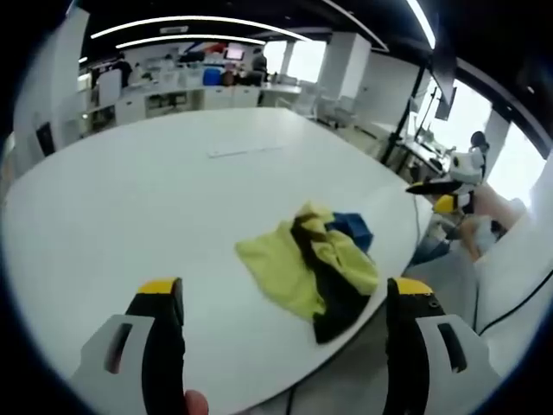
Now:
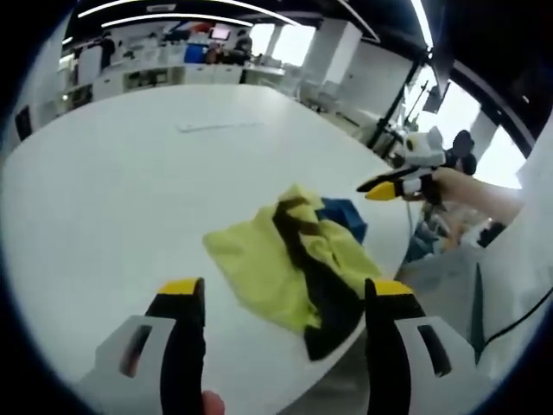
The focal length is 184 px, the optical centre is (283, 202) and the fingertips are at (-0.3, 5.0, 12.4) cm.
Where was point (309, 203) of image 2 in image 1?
[318, 217]
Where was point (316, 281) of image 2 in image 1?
[324, 278]
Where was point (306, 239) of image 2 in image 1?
[316, 245]
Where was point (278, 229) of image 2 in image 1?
[294, 238]
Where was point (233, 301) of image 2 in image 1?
[258, 295]
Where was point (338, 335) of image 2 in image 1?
[341, 322]
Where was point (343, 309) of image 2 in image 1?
[345, 301]
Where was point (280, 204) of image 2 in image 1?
[296, 218]
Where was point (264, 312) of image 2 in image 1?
[283, 304]
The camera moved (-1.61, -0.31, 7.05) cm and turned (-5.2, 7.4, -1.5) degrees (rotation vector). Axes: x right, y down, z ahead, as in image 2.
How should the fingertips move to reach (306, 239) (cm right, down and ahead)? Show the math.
Same point in image 1: (316, 245)
Lens distortion: small
With the camera's turn undone = (316, 245) rotated by (5.2, -7.4, 1.5) degrees = (291, 228)
Disparity in x = 291 − 306 = -15 px
Pixels from centre = 291 − 283 = 8 px
Depth = (focal length × move right − pixels from centre × move ahead) / disparity = (184 × (-1.61) − 8 × 7.05) / (-15) = (-296.24 − 56.4) / (-15) = -352.64 / (-15) = 23.5 cm
Right of the camera = (x − centre x) × depth / focal length = (306 − 283) × 23.5 / 184 = 2.9 cm
Down from the camera = (y − centre y) × depth / focal length = (239 − 202) × 23.5 / 184 = 4.7 cm
From the fingertips = (right, down, depth) − fingertips = (2.9, 4.7, 23.5) − (-0.3, 5.0, 12.4) = (3.2, -0.3, 11.1) cm
Would closing now pinch that exact spot? no
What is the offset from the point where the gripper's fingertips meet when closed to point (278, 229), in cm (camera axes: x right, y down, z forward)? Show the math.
Same point in image 1: (294, 238)
Lens distortion: small
With the camera's turn undone = (294, 238) rotated by (5.2, -7.4, 1.5) degrees = (269, 221)
Disparity in x = 269 − 278 = -9 px, too small to triangulate
Depth ≈ 27.5 cm
Right of the camera = (x − centre x) × depth / focal length = (278 − 283) × 27.5 / 184 = -0.7 cm
Down from the camera = (y − centre y) × depth / focal length = (229 − 202) × 27.5 / 184 = 4.0 cm
From the fingertips = (right, down, depth) − fingertips = (-0.7, 4.0, 27.5) − (-0.3, 5.0, 12.4) = (-0.4, -1.0, 15.1) cm
Would closing now pinch that exact spot? no
